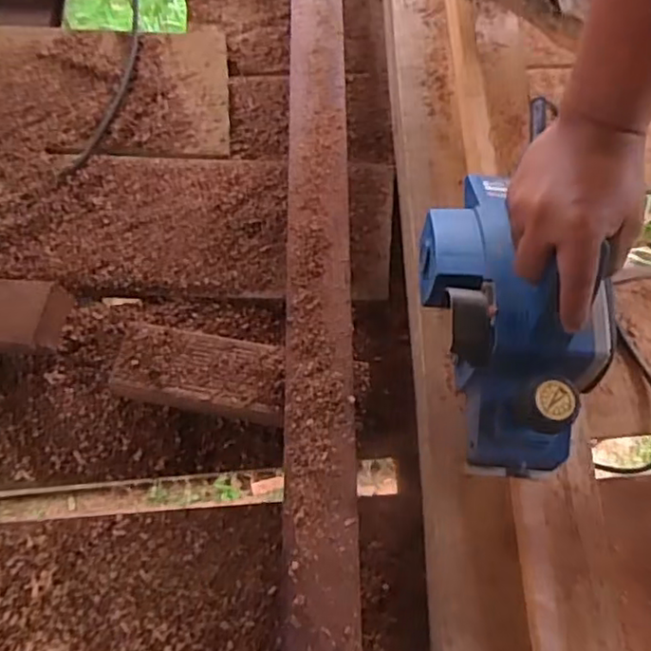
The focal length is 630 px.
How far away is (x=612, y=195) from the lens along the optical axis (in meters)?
0.401

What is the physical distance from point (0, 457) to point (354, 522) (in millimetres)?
354

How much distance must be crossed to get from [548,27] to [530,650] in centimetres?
62.1

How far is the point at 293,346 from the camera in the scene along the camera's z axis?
616 mm

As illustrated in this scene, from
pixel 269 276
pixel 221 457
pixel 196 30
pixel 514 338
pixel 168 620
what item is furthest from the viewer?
pixel 196 30

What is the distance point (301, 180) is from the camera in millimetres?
696

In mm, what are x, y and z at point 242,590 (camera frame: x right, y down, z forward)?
(-76, 243, 581)

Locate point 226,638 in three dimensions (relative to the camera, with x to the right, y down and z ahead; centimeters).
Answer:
(-8.8, 27.9, 56.5)

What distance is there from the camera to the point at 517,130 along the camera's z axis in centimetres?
69.4

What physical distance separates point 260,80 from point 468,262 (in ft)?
1.496

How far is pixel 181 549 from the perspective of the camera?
1.942 ft

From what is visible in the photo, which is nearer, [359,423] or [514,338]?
[514,338]

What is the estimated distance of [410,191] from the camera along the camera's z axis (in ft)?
2.160

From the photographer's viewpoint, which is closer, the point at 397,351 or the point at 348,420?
the point at 348,420

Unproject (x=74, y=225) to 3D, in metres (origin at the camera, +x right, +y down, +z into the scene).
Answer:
(-0.281, -0.112, 0.709)

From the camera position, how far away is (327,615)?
0.518m

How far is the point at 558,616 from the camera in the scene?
1.621 ft

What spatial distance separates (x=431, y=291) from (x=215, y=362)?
23.1cm

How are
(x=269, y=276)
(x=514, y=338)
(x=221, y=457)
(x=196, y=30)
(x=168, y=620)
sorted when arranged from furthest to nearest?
1. (x=196, y=30)
2. (x=269, y=276)
3. (x=221, y=457)
4. (x=168, y=620)
5. (x=514, y=338)

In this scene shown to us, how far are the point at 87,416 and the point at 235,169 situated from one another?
12.83 inches

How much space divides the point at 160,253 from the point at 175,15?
370 millimetres

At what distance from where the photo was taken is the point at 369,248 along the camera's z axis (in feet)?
2.305

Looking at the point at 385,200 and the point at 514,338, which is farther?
the point at 385,200
